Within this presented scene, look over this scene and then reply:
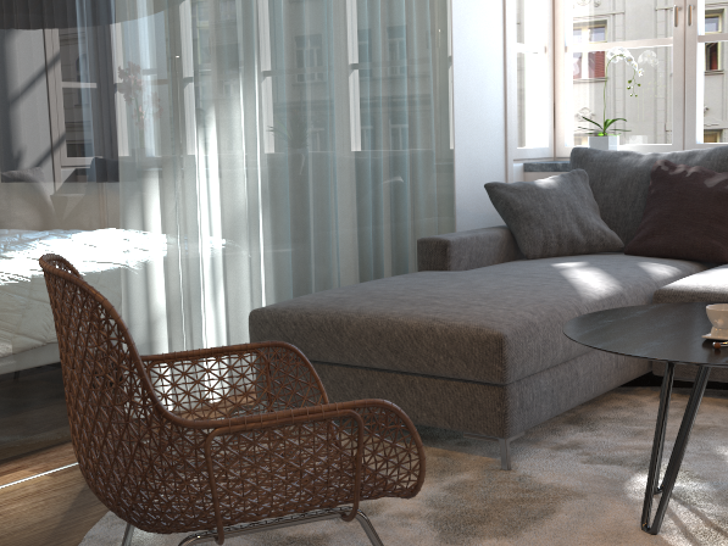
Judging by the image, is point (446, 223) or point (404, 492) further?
point (446, 223)

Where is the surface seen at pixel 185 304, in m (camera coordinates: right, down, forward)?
(-0.58, 0.10, 3.56)

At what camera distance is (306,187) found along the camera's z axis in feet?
13.2

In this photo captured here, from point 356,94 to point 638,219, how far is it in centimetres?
131

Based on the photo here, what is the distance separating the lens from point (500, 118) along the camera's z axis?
5103 millimetres

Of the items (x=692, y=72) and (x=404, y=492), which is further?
(x=692, y=72)

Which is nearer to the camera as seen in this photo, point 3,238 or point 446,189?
point 3,238

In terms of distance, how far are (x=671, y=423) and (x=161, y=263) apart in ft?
5.60

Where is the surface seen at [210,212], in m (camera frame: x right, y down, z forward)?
(-0.51, -0.20, 3.63)

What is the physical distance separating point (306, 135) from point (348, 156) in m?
0.26

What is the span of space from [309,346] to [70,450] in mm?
774

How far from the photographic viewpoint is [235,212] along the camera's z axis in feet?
12.2

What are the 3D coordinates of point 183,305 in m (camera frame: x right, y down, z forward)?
(-0.59, 0.11, 3.55)

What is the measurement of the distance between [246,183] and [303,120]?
38 centimetres

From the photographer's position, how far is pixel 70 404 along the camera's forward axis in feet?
7.03

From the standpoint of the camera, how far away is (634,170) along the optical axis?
4601mm

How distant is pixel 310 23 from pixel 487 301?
1348 millimetres

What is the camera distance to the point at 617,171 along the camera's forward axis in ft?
15.3

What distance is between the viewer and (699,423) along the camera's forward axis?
3.40 m

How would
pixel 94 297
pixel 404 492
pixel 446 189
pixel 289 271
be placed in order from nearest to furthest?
pixel 94 297
pixel 404 492
pixel 289 271
pixel 446 189

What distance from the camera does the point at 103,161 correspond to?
3.27 metres

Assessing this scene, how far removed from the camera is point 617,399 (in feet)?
12.3

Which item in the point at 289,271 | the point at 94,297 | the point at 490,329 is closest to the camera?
the point at 94,297
